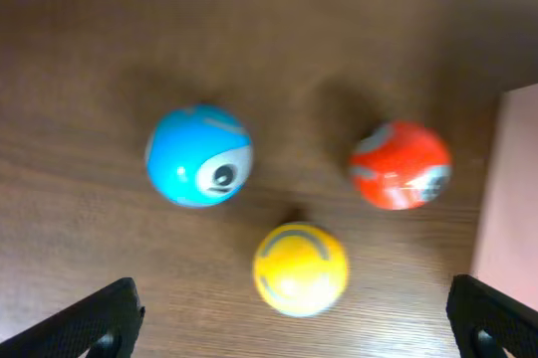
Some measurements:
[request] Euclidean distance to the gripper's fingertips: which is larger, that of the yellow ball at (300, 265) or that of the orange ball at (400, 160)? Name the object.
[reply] The orange ball.
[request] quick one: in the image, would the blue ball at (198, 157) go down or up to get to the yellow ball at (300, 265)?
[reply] Down.
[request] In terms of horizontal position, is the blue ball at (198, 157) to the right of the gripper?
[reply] No.
